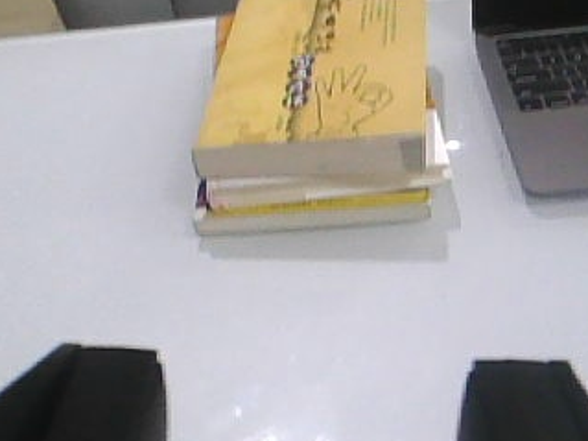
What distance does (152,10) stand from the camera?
1045 millimetres

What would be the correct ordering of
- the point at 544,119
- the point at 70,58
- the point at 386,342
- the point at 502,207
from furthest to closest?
the point at 70,58, the point at 544,119, the point at 502,207, the point at 386,342

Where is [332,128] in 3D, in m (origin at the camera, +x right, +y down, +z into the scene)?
(0.024, -0.057, 0.560)

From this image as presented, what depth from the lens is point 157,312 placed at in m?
0.550

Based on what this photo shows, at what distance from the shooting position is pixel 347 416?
476 millimetres

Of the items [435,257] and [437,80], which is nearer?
[435,257]

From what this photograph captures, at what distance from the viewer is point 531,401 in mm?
102

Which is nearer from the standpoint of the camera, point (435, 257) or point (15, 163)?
point (435, 257)

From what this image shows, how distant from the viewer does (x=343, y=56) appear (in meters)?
0.622

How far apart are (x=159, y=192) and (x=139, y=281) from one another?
0.284 ft

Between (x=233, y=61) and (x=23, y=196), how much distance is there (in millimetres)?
178

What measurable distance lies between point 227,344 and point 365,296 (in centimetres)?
8.7

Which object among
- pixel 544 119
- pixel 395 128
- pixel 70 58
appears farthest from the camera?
pixel 70 58

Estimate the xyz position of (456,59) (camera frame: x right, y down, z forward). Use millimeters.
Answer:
(131, -129, 722)

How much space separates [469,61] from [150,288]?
12.77 inches

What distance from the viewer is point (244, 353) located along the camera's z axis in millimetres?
517

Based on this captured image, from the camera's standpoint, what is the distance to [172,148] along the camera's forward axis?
0.675 m

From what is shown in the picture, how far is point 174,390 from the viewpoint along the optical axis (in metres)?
0.504

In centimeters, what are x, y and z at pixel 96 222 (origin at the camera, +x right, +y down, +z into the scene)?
(-13.4, 0.1, 62.1)

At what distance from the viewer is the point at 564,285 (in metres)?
0.526

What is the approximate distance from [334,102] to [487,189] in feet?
0.388

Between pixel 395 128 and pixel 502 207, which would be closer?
pixel 395 128

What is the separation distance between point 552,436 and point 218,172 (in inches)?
19.16
